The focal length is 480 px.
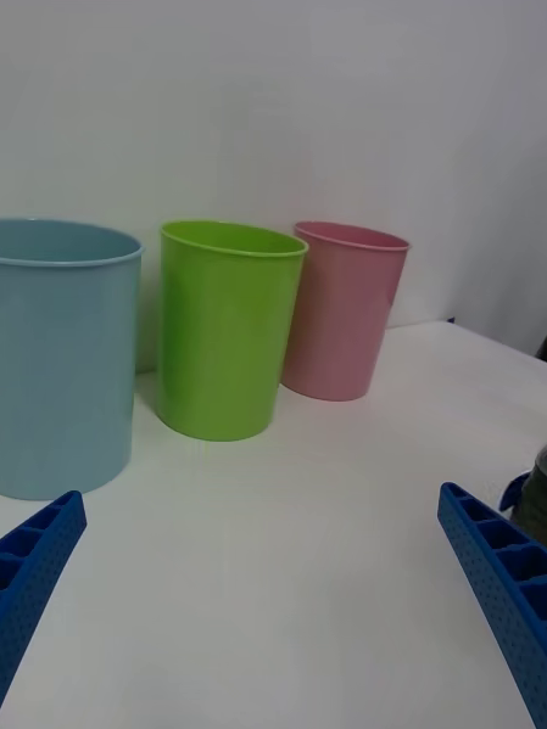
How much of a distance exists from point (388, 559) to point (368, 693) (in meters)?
0.116

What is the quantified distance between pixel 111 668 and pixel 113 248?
1.121 feet

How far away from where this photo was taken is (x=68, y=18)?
42.9 cm

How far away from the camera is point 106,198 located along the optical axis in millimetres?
517

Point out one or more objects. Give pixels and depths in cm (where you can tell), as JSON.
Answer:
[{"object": "green bin", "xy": [225, 334], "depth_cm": 46.8}, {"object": "light blue bin", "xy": [49, 364], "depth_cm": 36.0}, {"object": "pink bin", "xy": [342, 317], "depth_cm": 59.2}, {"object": "bottle", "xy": [542, 492]}]

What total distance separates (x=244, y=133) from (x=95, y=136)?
0.600 feet

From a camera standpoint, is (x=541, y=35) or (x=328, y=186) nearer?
(x=328, y=186)

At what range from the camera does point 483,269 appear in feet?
3.545

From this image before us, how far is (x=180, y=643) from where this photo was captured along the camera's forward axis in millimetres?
316

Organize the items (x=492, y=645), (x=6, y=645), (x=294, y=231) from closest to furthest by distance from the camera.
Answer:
(x=6, y=645), (x=492, y=645), (x=294, y=231)

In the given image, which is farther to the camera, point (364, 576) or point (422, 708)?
point (364, 576)

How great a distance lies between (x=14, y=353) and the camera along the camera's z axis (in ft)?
1.150

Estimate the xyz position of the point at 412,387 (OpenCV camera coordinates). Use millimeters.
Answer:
(210, 35, 726)

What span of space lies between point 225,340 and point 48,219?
8.18 inches

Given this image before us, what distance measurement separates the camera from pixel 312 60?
59.1 centimetres

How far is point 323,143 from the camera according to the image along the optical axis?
660mm

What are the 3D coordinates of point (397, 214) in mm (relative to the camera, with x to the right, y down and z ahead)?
(211, -255, 815)

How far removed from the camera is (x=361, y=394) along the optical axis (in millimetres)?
672
